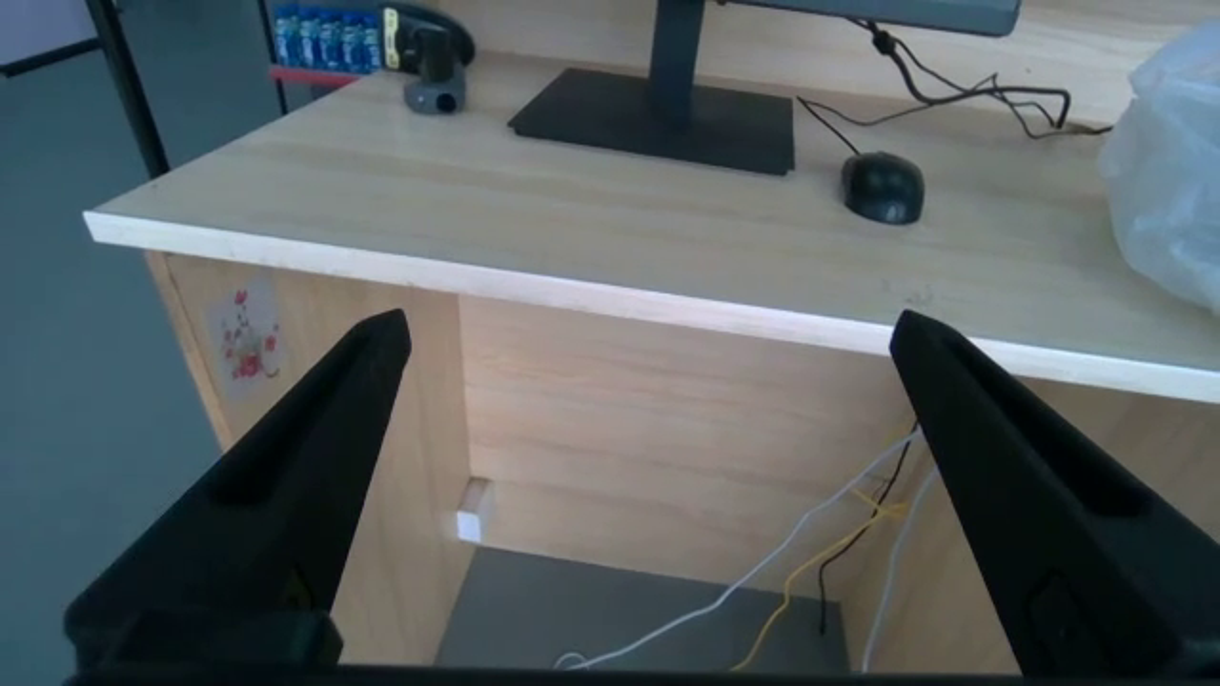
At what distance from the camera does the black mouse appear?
The depth is 16.6 inches.

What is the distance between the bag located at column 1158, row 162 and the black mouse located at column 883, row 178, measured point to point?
Close to 6.0 inches.

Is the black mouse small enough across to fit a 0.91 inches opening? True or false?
false

